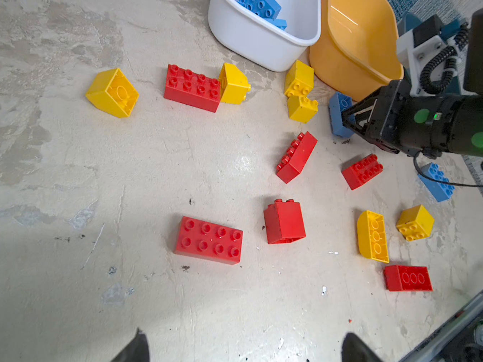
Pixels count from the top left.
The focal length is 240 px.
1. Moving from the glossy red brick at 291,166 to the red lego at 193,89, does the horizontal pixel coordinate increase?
No.
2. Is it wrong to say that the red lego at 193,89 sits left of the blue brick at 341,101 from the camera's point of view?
No.
